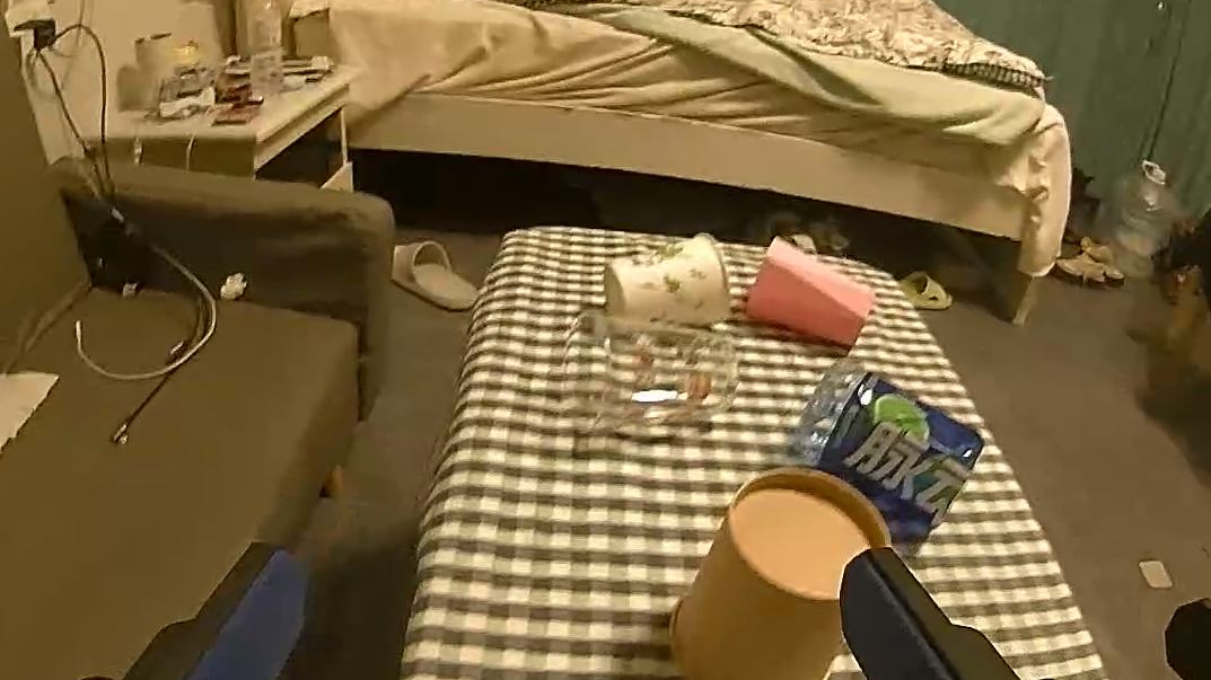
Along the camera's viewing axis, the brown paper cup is 26.6 centimetres out.
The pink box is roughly 6.2 centimetres across.
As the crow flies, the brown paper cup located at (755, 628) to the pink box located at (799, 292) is 33.3 centimetres.
